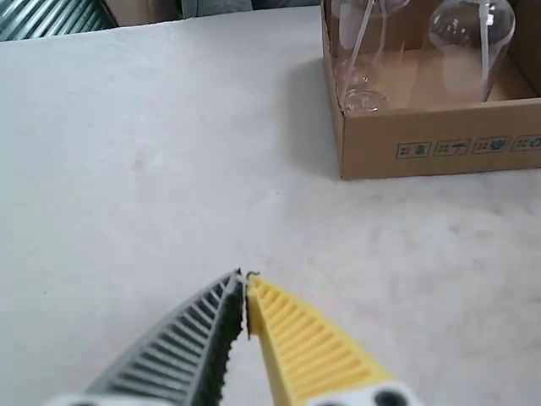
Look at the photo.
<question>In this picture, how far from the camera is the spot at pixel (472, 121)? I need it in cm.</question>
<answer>21.0</answer>
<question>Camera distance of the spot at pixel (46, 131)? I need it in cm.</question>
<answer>32.7</answer>
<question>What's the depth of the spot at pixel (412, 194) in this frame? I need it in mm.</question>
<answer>243</answer>
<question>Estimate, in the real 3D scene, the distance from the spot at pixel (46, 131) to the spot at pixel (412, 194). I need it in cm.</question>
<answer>29.9</answer>
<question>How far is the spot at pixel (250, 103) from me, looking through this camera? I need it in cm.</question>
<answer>32.0</answer>
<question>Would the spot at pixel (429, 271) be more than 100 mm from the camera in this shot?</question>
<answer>Yes</answer>
